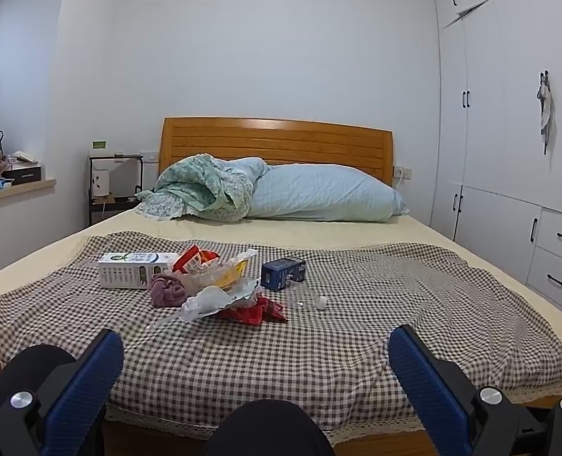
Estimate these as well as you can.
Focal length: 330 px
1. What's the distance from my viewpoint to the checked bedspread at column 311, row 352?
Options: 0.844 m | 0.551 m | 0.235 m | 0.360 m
0.551 m
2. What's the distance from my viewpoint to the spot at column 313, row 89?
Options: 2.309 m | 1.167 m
2.309 m
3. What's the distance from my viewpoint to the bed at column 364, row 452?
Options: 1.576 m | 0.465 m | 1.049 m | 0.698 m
0.465 m
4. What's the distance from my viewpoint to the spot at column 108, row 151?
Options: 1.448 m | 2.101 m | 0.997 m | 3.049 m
2.101 m
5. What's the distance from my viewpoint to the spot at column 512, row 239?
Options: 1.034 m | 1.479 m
1.479 m
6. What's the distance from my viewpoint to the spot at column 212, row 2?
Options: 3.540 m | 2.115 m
2.115 m
